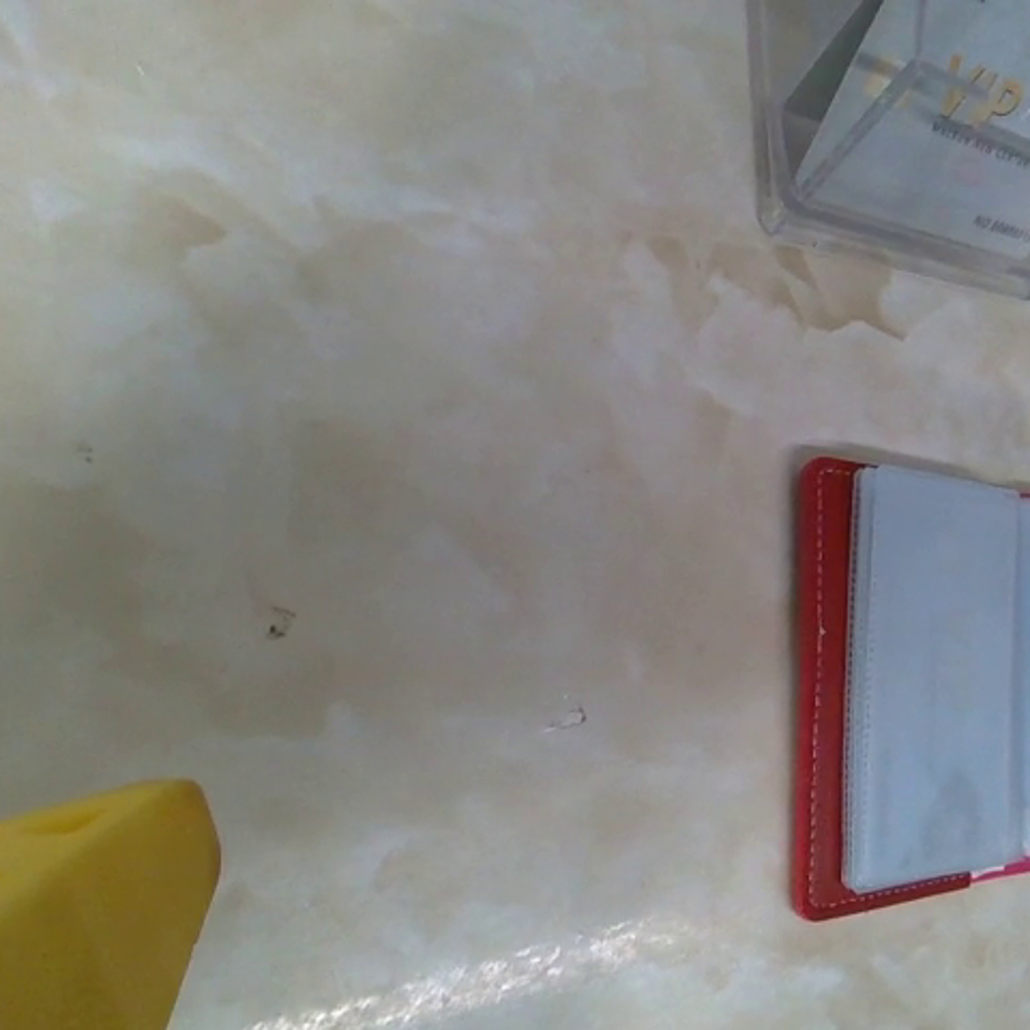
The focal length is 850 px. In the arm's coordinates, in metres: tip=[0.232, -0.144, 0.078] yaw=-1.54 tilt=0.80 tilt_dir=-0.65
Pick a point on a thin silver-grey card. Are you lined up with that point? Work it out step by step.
Thin silver-grey card: pixel (964, 116)
Going straight down, the gripper lands at: (428, 758)
Offset right in the picture ≈ 0.111 m
Offset up in the picture ≈ 0.144 m
Picture right, in the arm's axes = (cos(yaw), sin(yaw)) = (cos(-1.54), sin(-1.54)) = (0.031, -1.000)
Picture up, in the arm's axes = (-sin(yaw), cos(yaw)) = (1.000, 0.031)
Move = offset right × picture right + offset up × picture up = 0.111 × (0.031, -1.000) + 0.144 × (1.000, 0.031) = (0.147, -0.107) m
Goal = tip + move = (0.232, -0.144) + (0.147, -0.107) = (0.379, -0.251) m
Length of the move = √(0.147² + (-0.107)²) = 0.182 m
Lined up (within 0.02 m)? 0.182 ≥ 0.02, so no
